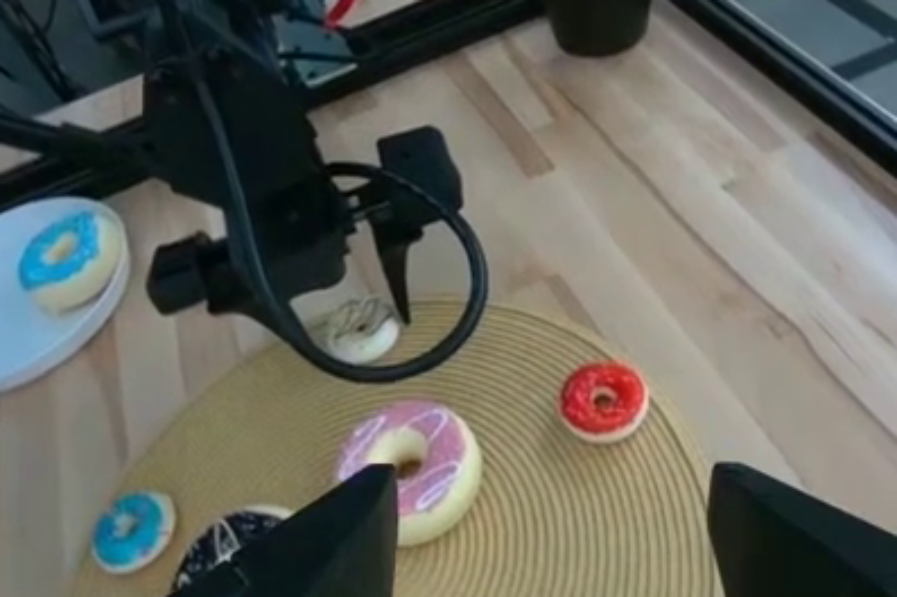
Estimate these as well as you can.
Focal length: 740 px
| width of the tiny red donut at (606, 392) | 4.7 centimeters |
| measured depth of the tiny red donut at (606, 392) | 41.3 centimeters |
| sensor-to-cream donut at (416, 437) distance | 40.7 centimeters |
